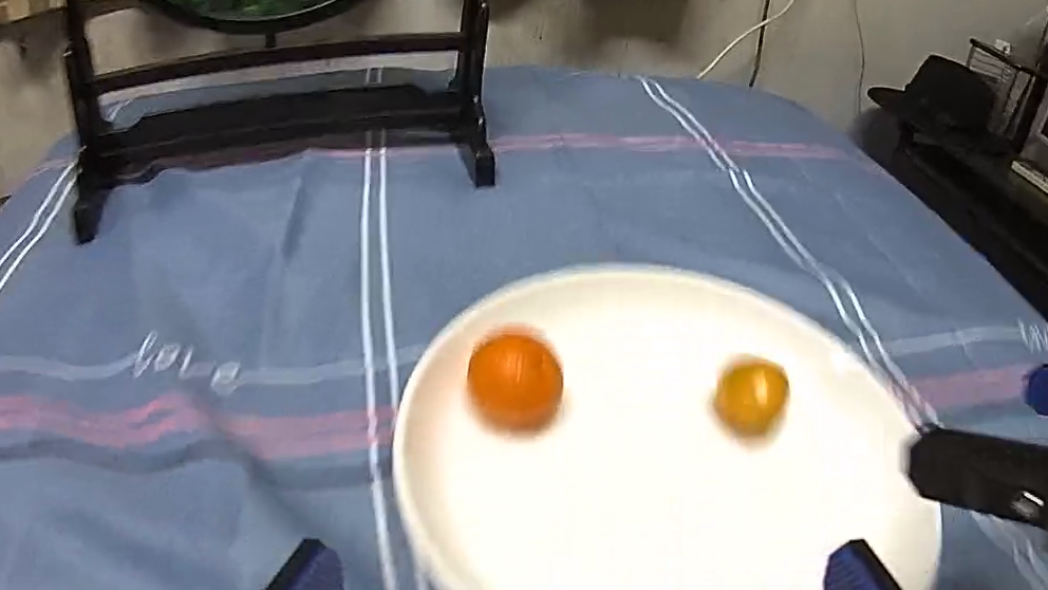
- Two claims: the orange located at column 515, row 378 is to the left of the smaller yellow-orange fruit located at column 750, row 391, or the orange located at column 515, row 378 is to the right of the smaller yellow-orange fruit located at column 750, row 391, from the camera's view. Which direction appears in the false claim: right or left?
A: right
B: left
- A
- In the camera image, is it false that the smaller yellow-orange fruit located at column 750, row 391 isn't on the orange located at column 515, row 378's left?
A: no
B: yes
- A
